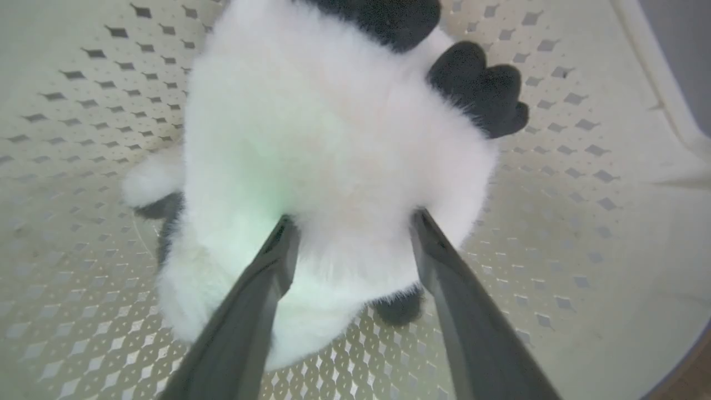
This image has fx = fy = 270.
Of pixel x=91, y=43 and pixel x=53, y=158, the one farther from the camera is pixel x=53, y=158.
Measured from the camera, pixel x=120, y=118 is 5.9in away.
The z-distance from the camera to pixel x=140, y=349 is 6.2in.
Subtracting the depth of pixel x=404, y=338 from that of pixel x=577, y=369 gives -2.6in.
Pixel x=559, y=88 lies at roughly 4.8in from the camera.
